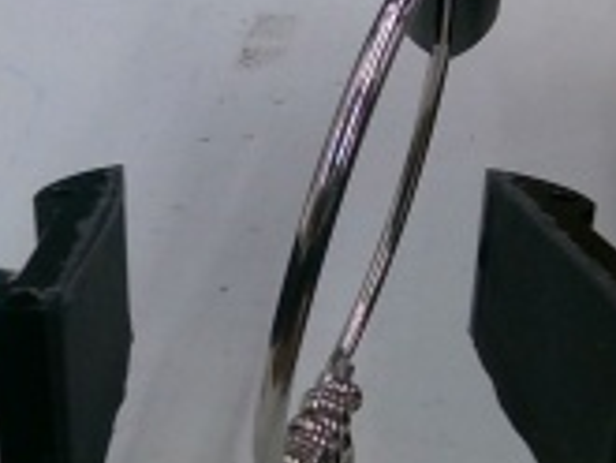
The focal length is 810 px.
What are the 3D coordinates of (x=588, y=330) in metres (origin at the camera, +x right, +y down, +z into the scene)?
(0.026, 0.009, 0.081)

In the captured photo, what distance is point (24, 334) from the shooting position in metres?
0.074

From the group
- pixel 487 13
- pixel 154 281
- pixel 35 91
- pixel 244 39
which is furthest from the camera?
pixel 244 39

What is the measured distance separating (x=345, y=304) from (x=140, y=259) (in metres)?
0.079

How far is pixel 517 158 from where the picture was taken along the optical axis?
36.5 centimetres

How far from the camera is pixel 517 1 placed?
456 mm

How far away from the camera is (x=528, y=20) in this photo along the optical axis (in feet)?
1.458

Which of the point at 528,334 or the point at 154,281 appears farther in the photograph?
the point at 154,281

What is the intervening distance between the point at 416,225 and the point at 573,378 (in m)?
0.248

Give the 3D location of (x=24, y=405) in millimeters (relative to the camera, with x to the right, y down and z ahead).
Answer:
(-27, 17, 76)

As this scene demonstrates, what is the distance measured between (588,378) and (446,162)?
284mm

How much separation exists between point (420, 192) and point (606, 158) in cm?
9.0

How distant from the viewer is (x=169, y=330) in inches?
11.21

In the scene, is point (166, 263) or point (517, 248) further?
point (166, 263)

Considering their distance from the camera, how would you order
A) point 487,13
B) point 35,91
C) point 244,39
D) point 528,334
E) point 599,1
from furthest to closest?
point 599,1
point 244,39
point 35,91
point 487,13
point 528,334

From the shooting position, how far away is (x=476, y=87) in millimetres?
398

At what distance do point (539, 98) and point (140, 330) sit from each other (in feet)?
0.740

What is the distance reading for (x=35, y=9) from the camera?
0.414 meters

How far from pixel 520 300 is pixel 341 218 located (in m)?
0.236

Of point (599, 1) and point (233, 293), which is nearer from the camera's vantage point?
point (233, 293)

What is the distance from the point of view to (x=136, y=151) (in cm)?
34.6

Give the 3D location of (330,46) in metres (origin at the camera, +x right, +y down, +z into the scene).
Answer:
(0.010, -0.094, 0.411)

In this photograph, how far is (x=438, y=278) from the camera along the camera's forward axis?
314mm
